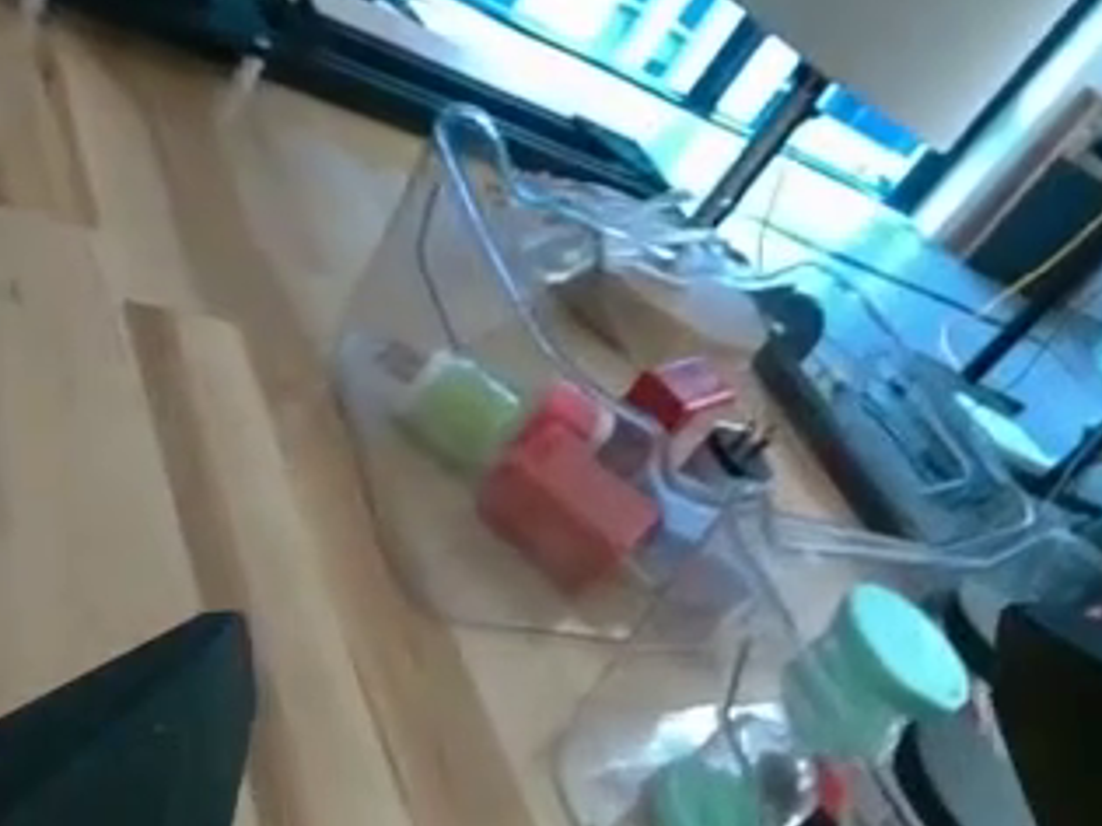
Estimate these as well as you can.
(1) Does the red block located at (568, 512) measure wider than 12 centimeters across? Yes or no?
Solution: No
